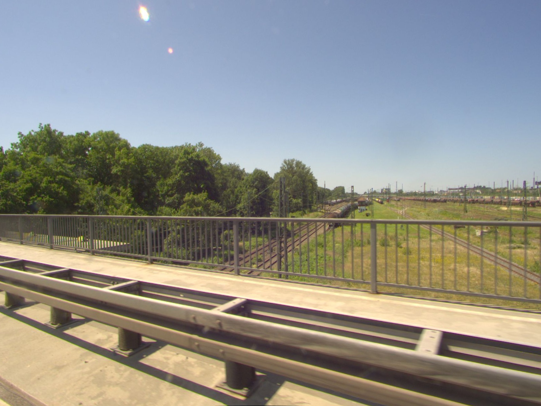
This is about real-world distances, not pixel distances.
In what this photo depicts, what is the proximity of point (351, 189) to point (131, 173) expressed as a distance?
45114 millimetres

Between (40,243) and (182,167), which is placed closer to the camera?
(40,243)

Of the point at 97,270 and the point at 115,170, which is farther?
the point at 115,170

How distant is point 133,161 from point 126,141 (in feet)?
19.7

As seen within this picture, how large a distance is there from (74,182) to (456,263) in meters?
59.1

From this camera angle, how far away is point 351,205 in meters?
65.4

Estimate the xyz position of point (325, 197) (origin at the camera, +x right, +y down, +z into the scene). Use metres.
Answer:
(8.93, -0.79, 55.20)

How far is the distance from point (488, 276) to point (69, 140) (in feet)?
241

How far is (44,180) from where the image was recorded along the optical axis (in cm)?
4433

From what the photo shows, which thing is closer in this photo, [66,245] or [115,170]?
[66,245]

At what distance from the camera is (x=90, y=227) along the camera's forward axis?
827 centimetres

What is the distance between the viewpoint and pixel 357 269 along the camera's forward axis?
145 ft

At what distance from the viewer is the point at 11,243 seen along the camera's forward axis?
11114 mm

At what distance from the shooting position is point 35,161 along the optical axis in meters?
48.1

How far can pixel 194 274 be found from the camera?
43.4 meters

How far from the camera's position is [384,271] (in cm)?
4344

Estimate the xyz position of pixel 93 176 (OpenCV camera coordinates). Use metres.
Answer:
(-34.86, -5.06, 63.74)

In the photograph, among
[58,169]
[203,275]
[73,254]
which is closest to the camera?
[73,254]

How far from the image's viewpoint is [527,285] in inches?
1431

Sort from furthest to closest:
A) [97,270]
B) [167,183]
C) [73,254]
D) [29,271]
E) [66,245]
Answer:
[167,183] → [66,245] → [73,254] → [97,270] → [29,271]

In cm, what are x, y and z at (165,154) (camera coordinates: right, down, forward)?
(-2506, -1109, 7824)

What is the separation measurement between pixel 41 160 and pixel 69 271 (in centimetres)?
5405

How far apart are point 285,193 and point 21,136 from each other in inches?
2460
